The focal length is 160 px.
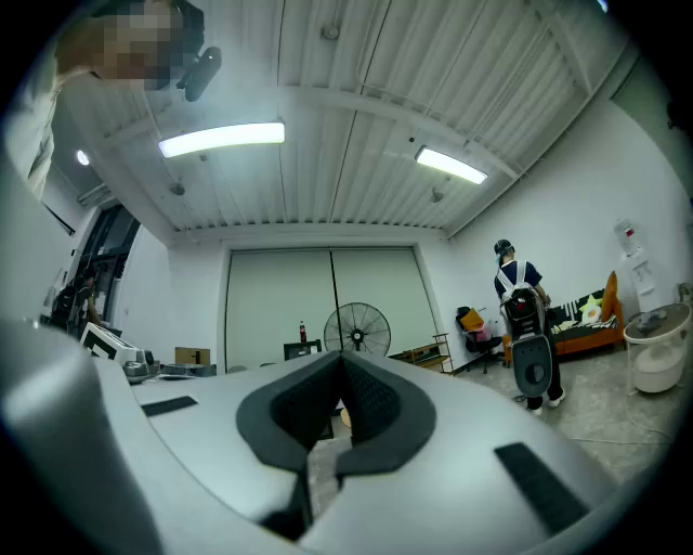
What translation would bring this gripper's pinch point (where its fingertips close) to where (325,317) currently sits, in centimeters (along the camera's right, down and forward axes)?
(-26.5, 60.9, 235.4)

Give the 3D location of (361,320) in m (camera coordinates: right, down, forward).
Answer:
(0.217, 0.556, 1.915)

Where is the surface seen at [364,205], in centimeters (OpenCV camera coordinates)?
(34.1, -109.8, 249.5)

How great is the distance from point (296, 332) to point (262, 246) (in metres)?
1.50

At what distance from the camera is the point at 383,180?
2047 mm

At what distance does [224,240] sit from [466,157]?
387.2 cm

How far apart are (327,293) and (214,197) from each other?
220.1 cm

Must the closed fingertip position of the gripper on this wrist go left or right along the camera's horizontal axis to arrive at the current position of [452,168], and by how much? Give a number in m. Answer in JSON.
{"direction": "right", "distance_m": 1.244}

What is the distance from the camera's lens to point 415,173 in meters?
1.96

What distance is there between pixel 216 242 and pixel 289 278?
55.97 inches

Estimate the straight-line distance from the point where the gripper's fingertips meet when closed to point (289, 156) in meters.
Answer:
2.08

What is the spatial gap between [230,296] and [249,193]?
1.58 m

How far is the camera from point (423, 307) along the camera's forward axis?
9.301ft

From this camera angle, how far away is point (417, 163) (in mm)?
1792

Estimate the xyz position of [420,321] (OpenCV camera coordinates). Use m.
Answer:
(1.392, 0.850, 2.716)

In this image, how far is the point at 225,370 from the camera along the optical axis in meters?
1.86

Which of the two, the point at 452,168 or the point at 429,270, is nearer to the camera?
the point at 452,168

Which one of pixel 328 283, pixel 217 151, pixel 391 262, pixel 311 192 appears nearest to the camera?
pixel 217 151

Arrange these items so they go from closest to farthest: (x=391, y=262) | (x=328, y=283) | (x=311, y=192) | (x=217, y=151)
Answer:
(x=217, y=151), (x=311, y=192), (x=328, y=283), (x=391, y=262)

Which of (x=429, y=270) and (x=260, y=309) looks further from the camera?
(x=429, y=270)

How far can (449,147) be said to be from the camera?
5.052ft

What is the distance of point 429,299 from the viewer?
2893mm

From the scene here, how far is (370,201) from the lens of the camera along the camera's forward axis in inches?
95.40

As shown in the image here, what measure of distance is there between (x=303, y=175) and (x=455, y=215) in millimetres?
3062

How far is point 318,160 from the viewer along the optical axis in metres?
1.67

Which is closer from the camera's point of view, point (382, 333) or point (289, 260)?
point (382, 333)

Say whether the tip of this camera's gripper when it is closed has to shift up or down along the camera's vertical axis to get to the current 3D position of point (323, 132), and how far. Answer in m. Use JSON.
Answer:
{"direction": "up", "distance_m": 1.487}
